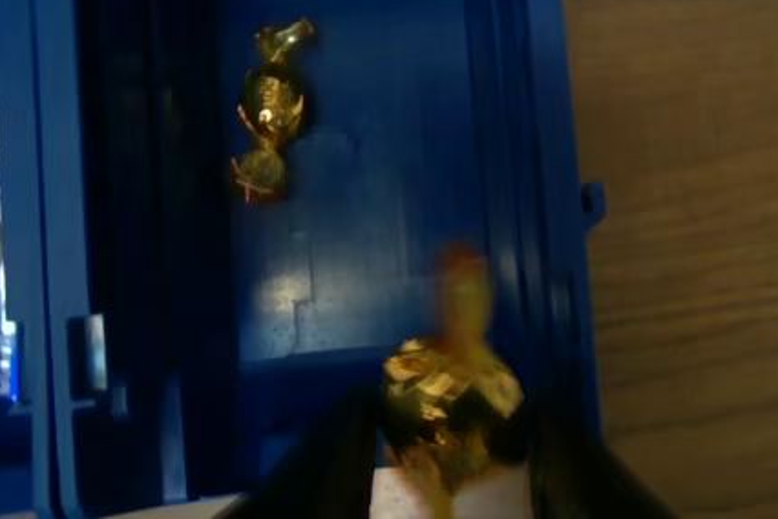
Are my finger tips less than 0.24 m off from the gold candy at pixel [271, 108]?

yes

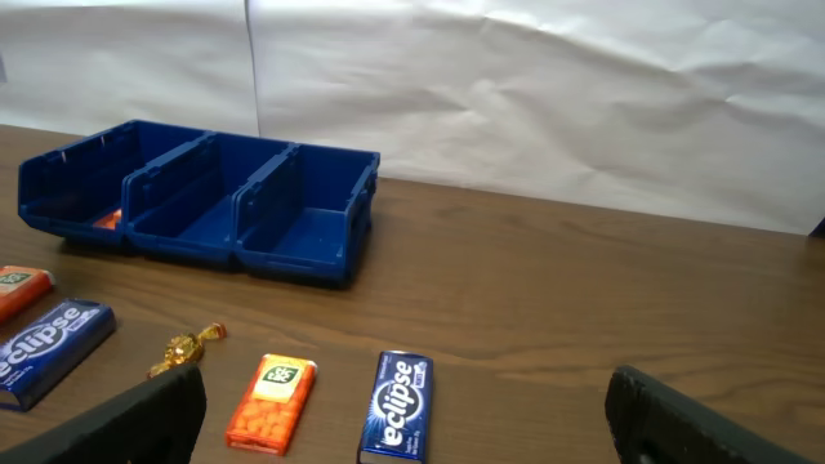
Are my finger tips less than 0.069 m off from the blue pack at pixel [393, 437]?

no

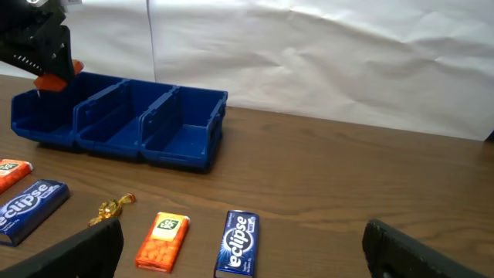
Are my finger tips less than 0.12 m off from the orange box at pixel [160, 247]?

no

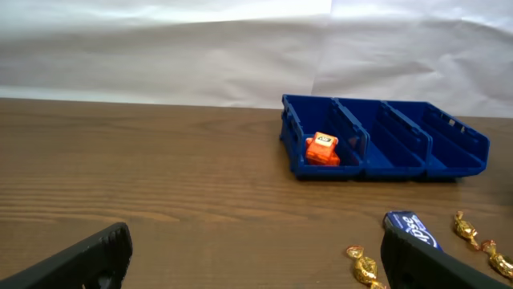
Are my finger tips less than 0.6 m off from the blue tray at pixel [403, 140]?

yes

